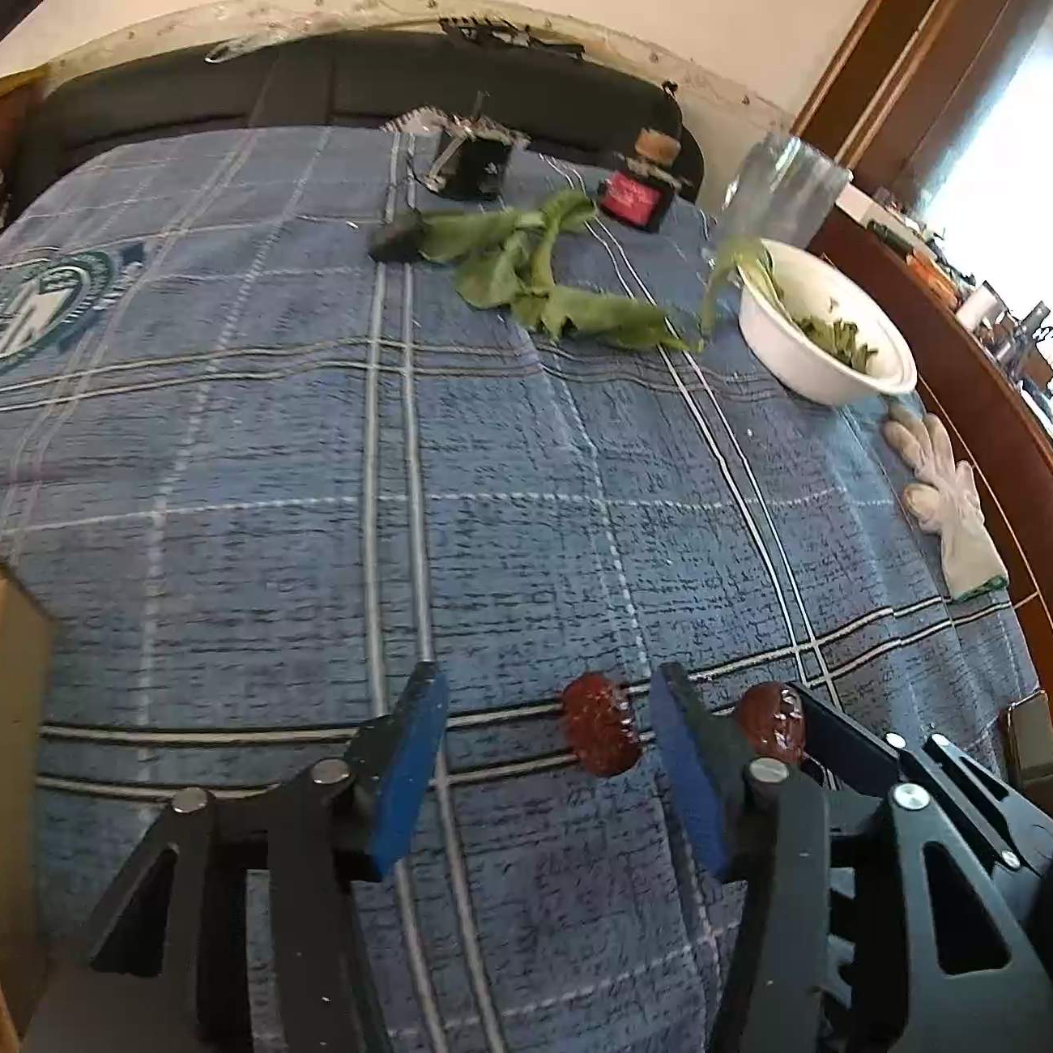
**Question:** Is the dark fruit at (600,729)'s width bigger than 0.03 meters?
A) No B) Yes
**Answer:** A

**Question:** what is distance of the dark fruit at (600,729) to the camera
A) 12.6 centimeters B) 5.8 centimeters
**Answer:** A

